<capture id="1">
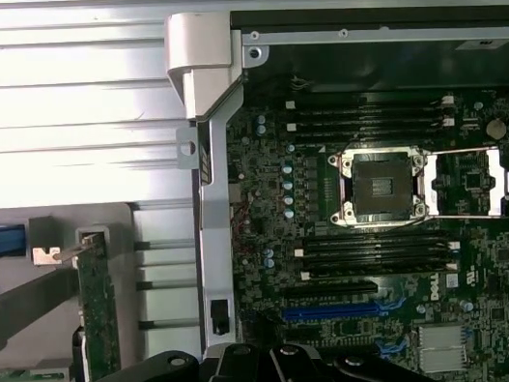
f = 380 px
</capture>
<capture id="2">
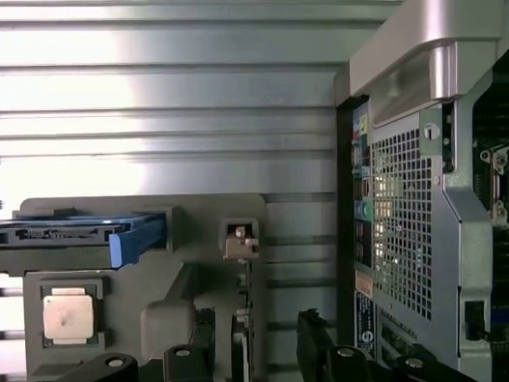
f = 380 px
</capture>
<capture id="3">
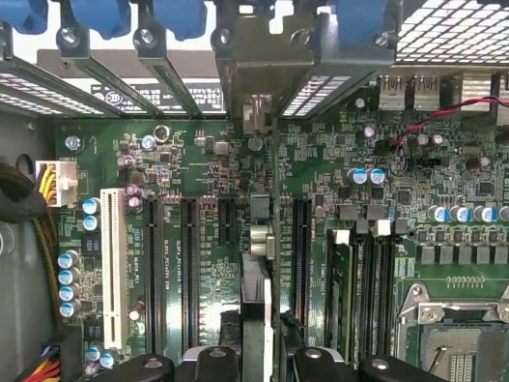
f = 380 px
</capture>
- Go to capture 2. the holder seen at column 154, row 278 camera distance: 13.3 in
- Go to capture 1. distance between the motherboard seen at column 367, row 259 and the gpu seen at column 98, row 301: 9.7 in
